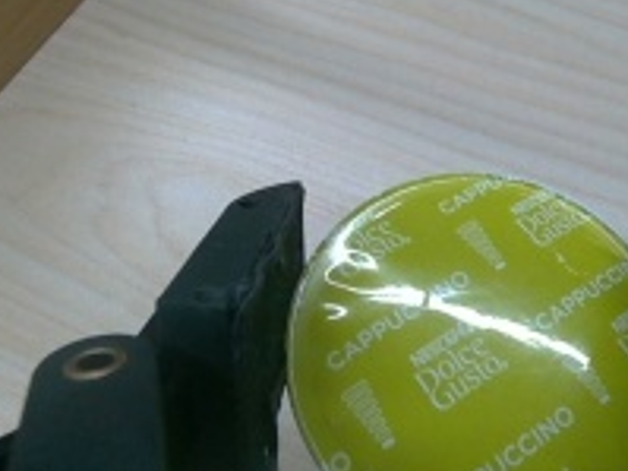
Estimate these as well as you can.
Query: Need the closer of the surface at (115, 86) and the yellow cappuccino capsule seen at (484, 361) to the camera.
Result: Out of the surface at (115, 86) and the yellow cappuccino capsule seen at (484, 361), closest to the camera is the yellow cappuccino capsule seen at (484, 361).
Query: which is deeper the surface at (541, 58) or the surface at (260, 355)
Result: Between the surface at (541, 58) and the surface at (260, 355), the object deeper in the scene is the surface at (541, 58).
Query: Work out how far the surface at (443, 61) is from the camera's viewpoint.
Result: Looking through the camera, the surface at (443, 61) is about 20.0 cm away.
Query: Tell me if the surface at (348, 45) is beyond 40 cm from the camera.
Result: No
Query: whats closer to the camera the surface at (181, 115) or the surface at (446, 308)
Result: When the surface at (181, 115) and the surface at (446, 308) are compared by distance to the camera, the closer is the surface at (446, 308).
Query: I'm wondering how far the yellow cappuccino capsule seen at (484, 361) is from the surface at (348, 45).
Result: A straight line from the surface at (348, 45) to the yellow cappuccino capsule seen at (484, 361) would be 14.8 cm long.
